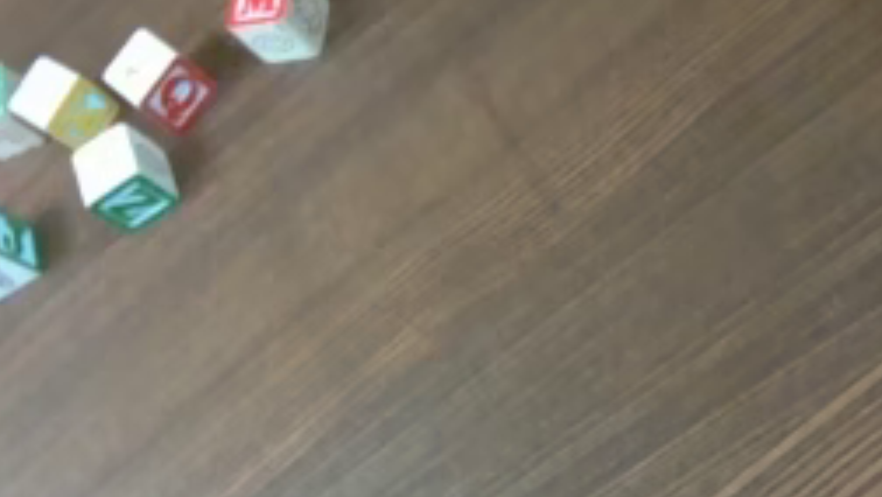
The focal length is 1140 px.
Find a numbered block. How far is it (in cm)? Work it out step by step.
Location: (278, 5)
Edges: (229, 12), (327, 12)
Size in the image = 327 - 229 = 98 px
Physical size ≈ 4.1 cm
Depth = focal length · physical size / size in the image = 1140 · 4.1 / 98 = 47.7 cm
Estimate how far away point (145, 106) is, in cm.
50.3
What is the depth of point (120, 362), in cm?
49.2
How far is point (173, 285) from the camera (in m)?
0.495
